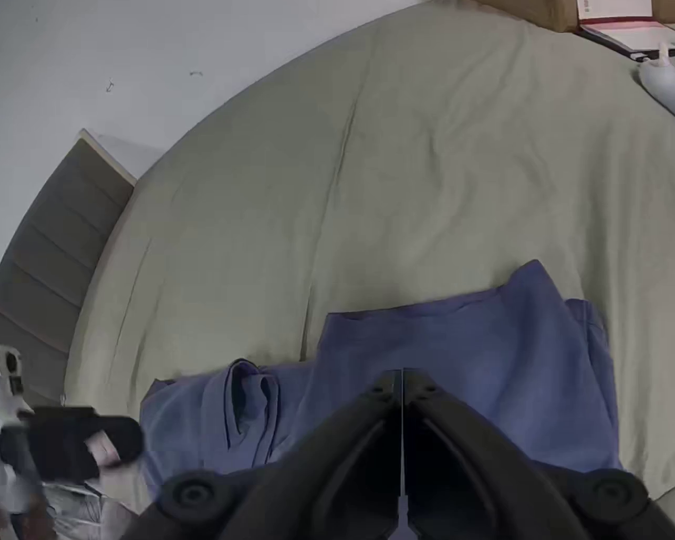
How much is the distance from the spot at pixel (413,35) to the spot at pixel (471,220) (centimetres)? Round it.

~55cm.

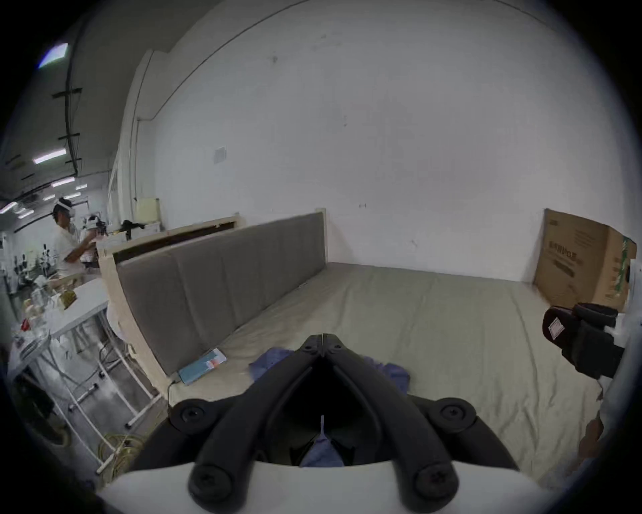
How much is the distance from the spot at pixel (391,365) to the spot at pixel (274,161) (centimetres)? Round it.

~146cm.

